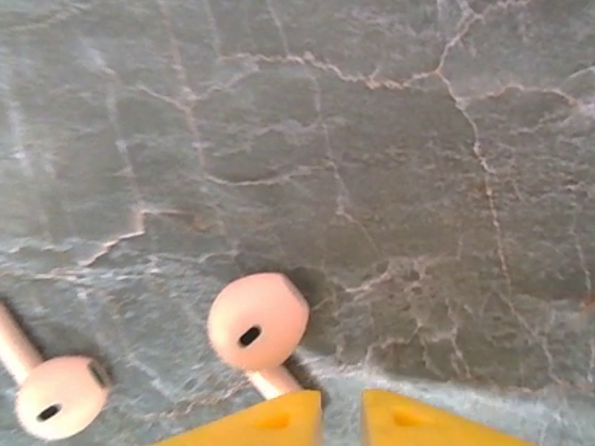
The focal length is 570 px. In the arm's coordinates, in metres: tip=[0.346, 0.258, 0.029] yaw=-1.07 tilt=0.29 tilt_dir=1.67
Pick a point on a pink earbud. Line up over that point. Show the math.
Pink earbud: pixel (257, 318)
Spot straight below the gripper: (358, 375)
Gap right in the picture ≈ -0.015 m
Gap up in the picture ≈ 0.015 m
Picture right, in the arm's axes = (cos(yaw), sin(yaw)) = (cos(-1.07), sin(-1.07)) = (0.480, -0.877)
Picture up, in the arm's axes = (-sin(yaw), cos(yaw)) = (0.877, 0.480)
Move = gap right × picture right + gap up × picture up = -0.015 × (0.480, -0.877) + 0.015 × (0.877, 0.480) = (0.006, 0.020) m
New position = tip + move = (0.346, 0.258) + (0.006, 0.020) = (0.352, 0.278) m
Length of the move = √(0.006² + 0.020²) = 0.021 m
Lined up to begin with (within 0.02 m)? 0.021 ≥ 0.02, so no
